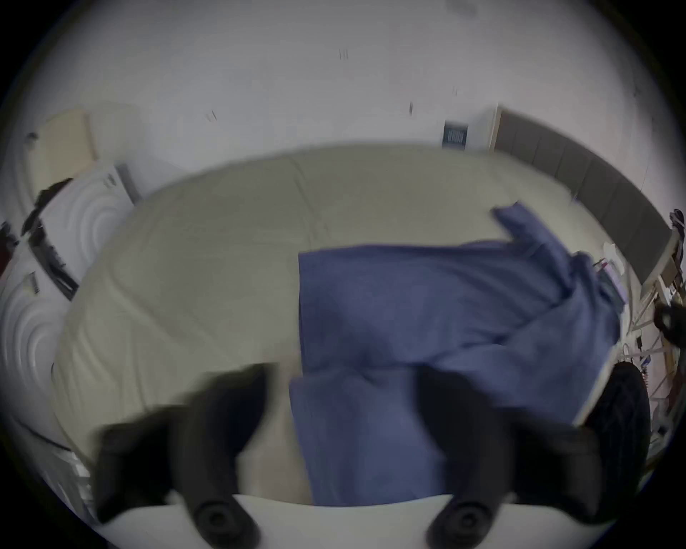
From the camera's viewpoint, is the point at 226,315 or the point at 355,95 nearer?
the point at 226,315

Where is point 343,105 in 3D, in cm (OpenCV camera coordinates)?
(0.0, -76.9, 71.3)

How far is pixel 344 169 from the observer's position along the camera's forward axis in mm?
393

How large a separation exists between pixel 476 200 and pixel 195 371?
0.51 m

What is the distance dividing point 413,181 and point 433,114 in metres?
0.85

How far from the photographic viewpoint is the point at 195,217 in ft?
1.05

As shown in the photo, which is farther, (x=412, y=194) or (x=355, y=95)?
(x=355, y=95)

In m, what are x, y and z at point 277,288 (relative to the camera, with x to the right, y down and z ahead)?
(-0.074, 0.015, 0.221)

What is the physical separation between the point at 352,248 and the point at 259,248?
125mm

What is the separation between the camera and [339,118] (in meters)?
0.76

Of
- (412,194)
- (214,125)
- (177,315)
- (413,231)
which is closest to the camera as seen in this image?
(177,315)

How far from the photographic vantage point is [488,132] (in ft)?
2.77

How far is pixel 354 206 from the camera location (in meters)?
0.30

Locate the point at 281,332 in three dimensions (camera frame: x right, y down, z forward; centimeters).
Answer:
(-6.2, 5.7, 19.0)

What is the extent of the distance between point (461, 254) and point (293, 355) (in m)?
0.24

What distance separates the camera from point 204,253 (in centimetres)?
25.9

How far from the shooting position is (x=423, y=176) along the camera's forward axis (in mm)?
375

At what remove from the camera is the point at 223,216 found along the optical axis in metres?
0.31

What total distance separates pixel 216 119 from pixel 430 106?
103.8 cm

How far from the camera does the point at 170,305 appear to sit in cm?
20.7

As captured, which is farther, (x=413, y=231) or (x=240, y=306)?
(x=413, y=231)

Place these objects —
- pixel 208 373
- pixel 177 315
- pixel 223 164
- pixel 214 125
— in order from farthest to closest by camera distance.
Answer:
pixel 214 125, pixel 223 164, pixel 177 315, pixel 208 373

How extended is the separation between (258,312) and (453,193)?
0.39m
